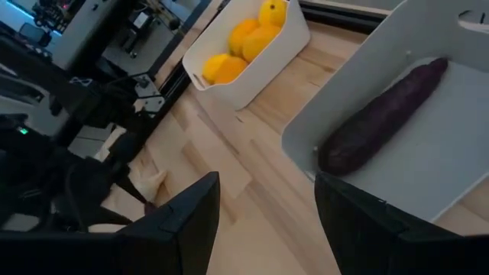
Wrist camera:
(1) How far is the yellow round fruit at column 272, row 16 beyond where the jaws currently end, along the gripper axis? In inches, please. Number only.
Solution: 13.0
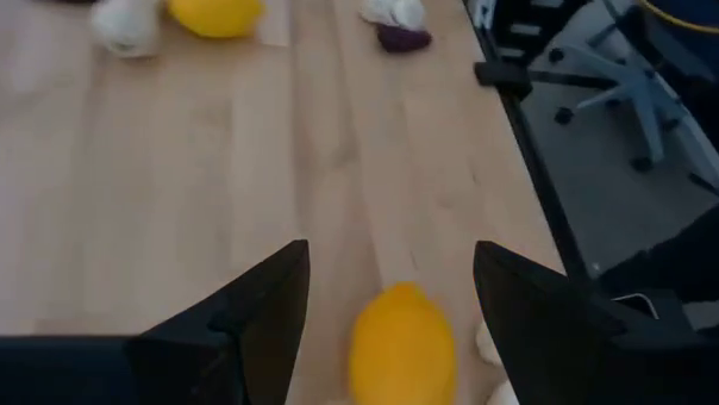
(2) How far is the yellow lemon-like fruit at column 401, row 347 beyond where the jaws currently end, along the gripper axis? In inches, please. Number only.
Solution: 2.1
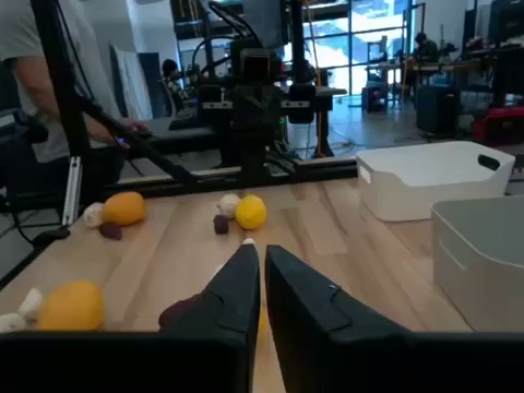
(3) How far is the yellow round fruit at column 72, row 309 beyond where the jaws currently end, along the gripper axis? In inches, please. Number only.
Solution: 7.3
